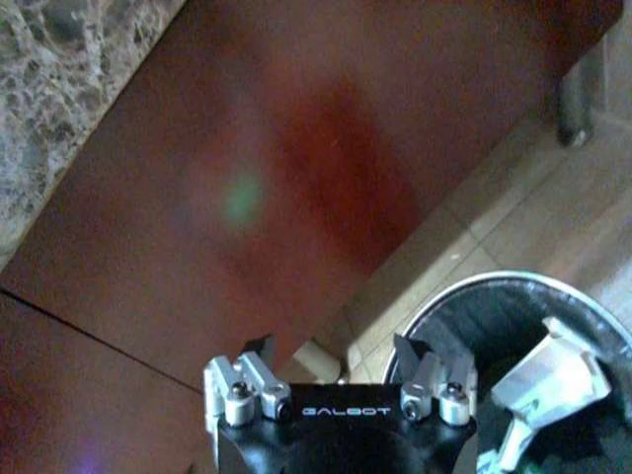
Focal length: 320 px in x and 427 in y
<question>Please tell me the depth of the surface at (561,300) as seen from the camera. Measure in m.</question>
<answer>0.28 m</answer>
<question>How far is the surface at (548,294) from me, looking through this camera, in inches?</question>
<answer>11 in</answer>
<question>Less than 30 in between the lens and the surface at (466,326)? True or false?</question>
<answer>true</answer>
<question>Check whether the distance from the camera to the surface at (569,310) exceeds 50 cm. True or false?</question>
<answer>false</answer>
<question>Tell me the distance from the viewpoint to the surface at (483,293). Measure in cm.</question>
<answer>34 cm</answer>
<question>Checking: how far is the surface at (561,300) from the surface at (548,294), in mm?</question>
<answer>10 mm</answer>
